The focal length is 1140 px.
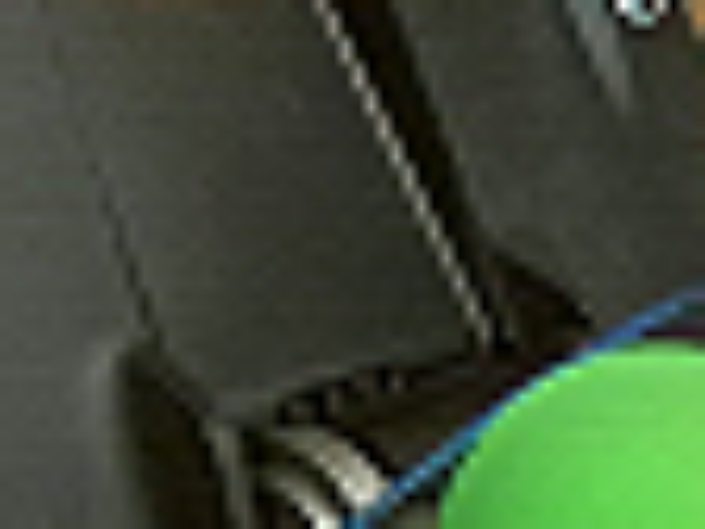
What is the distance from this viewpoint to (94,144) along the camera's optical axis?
531 mm

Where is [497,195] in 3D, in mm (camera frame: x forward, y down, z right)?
(597, -36, 74)

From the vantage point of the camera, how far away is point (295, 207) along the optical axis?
0.571 metres

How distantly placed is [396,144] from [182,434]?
236 millimetres

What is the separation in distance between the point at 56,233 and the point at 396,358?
18.2cm

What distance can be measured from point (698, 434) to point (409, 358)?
0.383 metres

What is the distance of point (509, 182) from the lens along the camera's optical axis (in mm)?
604

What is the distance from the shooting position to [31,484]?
1.399 ft

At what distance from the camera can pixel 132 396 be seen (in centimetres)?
45.0

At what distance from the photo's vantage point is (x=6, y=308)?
44.4cm

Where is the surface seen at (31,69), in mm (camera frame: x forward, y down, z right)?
(483, -85, -139)

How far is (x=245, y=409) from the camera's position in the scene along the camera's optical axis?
504 millimetres

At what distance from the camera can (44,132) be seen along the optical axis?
47.6cm

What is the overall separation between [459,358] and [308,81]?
6.59 inches
